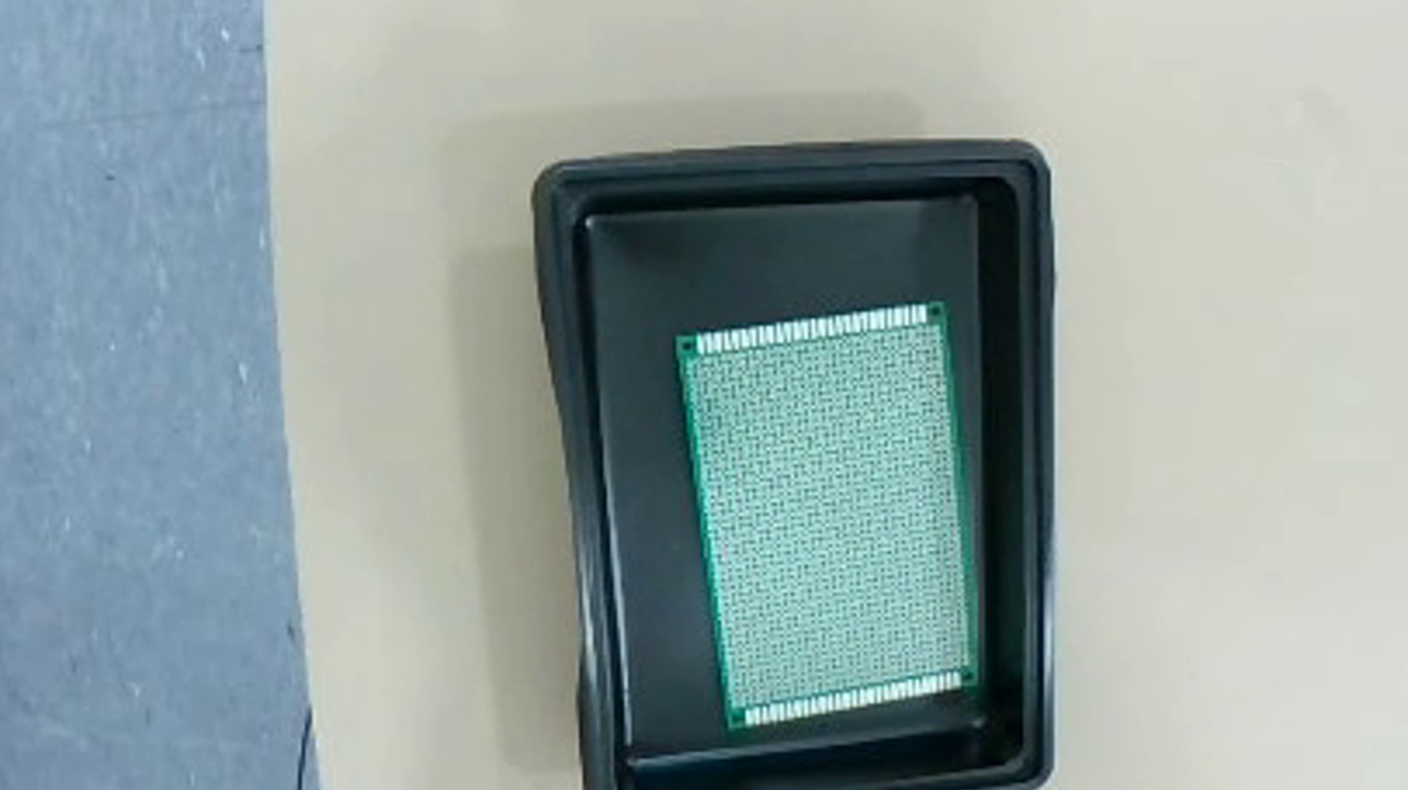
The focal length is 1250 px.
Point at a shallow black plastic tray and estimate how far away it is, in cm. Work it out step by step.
Pixel: (664, 251)
Edge pixels: (573, 502), (1048, 471)
Apparent size = √((1048 − 573)² + (502 − 471)²) = 476 px
Physical size ≈ 13.2 cm
Depth = focal length × physical size / apparent size = 1250 × 13.2 / 476 = 34.7 cm
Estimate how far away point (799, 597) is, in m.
0.365
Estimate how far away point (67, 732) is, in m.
1.236
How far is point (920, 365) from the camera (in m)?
0.355
